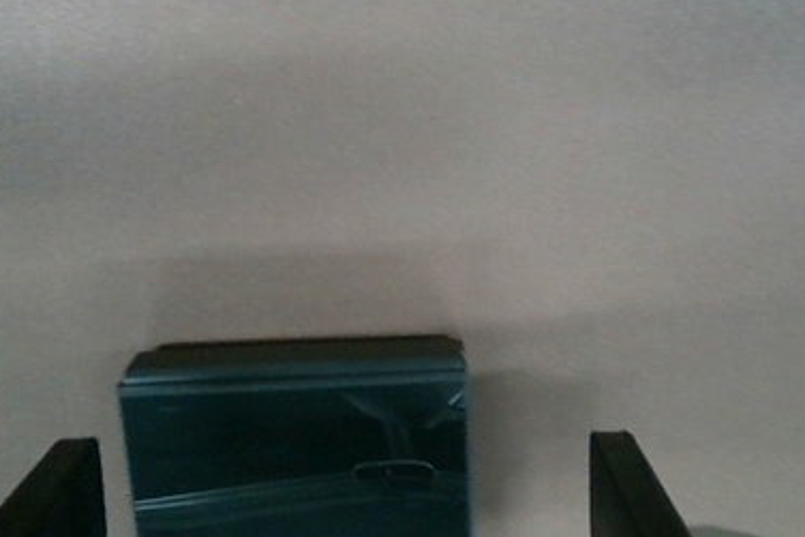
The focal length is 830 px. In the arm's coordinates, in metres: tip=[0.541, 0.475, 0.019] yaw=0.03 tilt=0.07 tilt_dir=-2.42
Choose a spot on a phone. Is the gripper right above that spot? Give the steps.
Phone: pixel (300, 486)
Going straight down, the gripper lands at: (346, 450)
Offset right in the image: about -0.008 m
Offset up in the image: about -0.004 m
Image right, in the arm's axes = (cos(yaw), sin(yaw)) = (cos(0.03), sin(0.03)) = (1.000, 0.030)
Image up, in the arm's axes = (-sin(yaw), cos(yaw)) = (-0.030, 1.000)
Move = offset right * image right + offset up * image up = -0.008 * (1.000, 0.030) + (-0.004) * (-0.030, 1.000) = (-0.008, -0.004) m
Target = tip + move = (0.541, 0.475) + (-0.008, -0.004) = (0.533, 0.471) m
Length of the move = sqrt((-0.008)^2 + (-0.004)^2) = 0.009 m
Lined up (within 0.02 m)? 0.009 < 0.02, so yes
